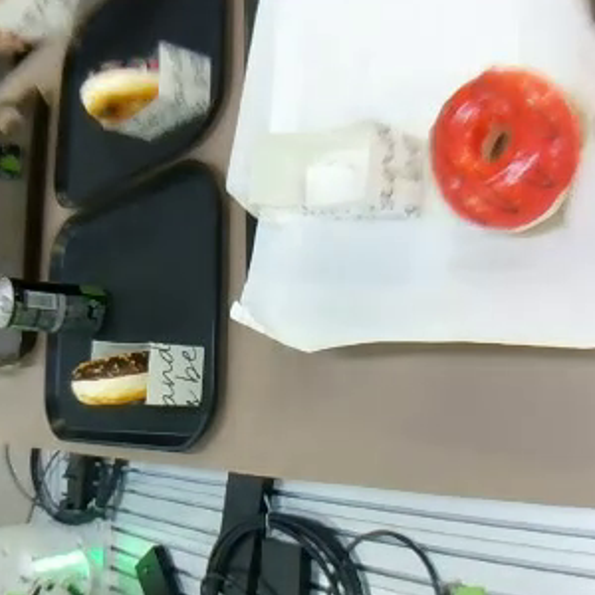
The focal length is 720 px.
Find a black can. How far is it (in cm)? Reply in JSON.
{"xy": [30, 306], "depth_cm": 69.1}
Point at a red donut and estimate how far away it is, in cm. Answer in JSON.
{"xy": [506, 137], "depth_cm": 35.5}
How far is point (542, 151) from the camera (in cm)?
33.7
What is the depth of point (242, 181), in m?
0.538
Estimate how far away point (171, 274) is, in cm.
66.8
